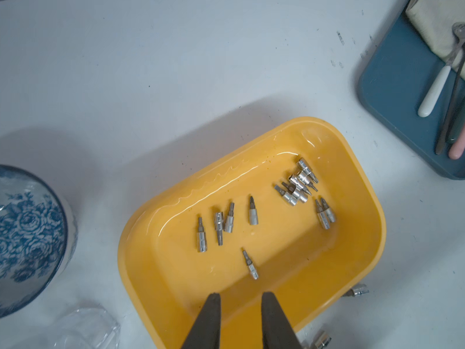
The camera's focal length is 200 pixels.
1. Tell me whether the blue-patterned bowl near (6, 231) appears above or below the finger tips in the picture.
Above
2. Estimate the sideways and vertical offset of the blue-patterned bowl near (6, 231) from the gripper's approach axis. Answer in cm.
22 cm left / 4 cm down
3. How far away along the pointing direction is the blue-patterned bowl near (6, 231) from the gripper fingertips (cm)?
Approximately 9 cm
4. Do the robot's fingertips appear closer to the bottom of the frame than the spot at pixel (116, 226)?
Yes
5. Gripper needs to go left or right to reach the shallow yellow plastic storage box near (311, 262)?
Right
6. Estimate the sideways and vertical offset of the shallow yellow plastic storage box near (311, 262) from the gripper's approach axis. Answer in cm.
11 cm right / 11 cm down
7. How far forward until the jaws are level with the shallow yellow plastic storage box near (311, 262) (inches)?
Approximately 4 in
